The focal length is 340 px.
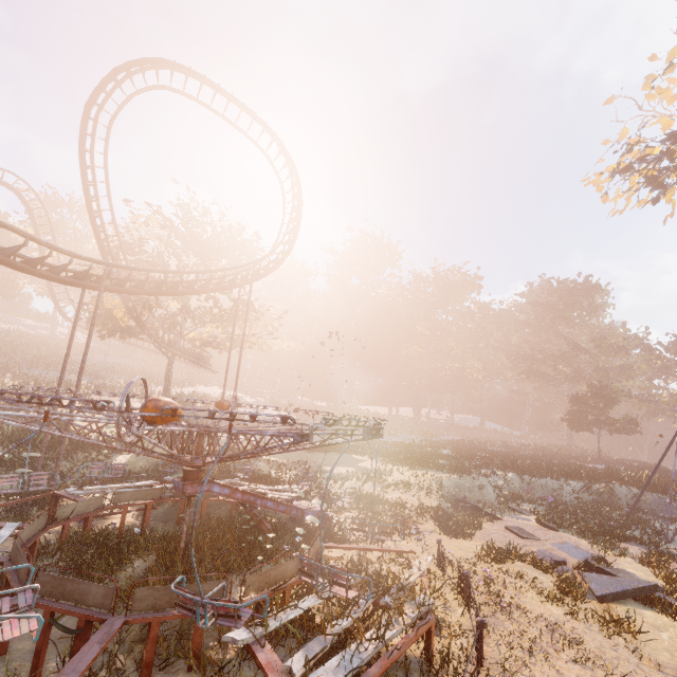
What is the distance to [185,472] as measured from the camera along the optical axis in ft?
28.8

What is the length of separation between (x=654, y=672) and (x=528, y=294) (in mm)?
73948

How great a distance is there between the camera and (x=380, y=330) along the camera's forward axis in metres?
66.8

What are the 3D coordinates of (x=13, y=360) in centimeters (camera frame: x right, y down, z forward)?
(-3637, 242, 3784)

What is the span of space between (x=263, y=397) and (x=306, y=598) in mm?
53126

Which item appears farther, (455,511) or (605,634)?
(455,511)

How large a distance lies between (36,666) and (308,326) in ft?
198

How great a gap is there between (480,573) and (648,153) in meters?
25.1

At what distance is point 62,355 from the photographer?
158ft

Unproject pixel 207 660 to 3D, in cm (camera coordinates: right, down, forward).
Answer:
(-217, 535, 562)

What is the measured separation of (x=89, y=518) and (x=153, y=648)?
5.87 metres

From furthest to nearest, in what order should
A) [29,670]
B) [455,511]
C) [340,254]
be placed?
[340,254] → [455,511] → [29,670]

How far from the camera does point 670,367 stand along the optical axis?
4931cm

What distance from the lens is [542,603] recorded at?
8.26m

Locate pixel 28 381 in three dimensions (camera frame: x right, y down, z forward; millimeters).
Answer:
(-27659, 3817, 30156)

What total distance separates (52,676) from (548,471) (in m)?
28.6

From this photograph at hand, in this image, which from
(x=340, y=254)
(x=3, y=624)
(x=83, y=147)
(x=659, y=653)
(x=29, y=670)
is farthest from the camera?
(x=340, y=254)

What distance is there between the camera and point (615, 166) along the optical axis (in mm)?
22797

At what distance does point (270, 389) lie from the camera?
69250 mm

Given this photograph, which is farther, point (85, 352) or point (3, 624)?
point (85, 352)

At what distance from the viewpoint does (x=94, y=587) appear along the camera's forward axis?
5512mm

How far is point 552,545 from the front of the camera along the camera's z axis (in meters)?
13.4

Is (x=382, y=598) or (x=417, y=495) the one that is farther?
(x=417, y=495)
